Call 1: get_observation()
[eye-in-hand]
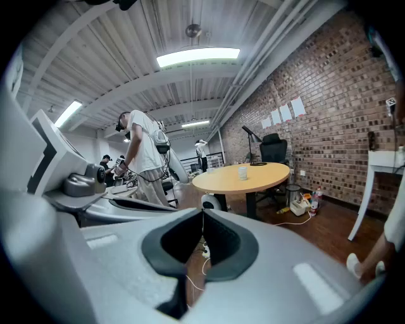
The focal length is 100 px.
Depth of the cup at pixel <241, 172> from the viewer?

0.69m

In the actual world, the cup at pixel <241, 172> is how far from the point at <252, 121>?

2.42m

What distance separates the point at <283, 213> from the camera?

1.01m

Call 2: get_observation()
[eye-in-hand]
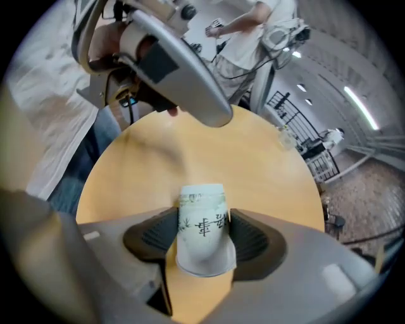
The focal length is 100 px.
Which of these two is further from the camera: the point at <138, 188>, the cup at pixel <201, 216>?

the point at <138, 188>

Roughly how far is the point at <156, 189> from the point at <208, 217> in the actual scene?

0.11m

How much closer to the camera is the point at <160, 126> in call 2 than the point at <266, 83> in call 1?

1.30m

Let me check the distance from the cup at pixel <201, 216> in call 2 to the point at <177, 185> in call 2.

0.09m

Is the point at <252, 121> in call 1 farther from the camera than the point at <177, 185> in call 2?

yes

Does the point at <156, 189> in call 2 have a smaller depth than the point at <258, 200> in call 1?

yes

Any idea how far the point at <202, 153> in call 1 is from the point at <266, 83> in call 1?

3.31m

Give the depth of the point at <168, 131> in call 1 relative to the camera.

4.71m

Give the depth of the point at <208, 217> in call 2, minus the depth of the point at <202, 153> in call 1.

-4.11m

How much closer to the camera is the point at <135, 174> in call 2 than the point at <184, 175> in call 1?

0.85m

